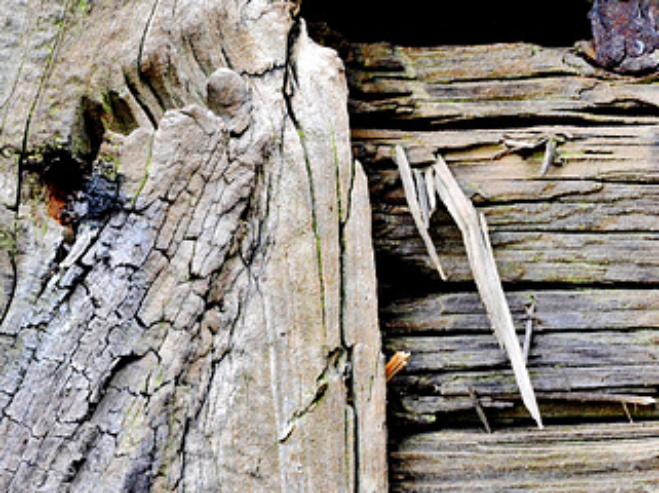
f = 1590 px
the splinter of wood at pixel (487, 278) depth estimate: 0.334 metres
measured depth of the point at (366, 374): 0.327 metres
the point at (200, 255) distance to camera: 0.318 metres
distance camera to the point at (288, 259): 0.321 metres
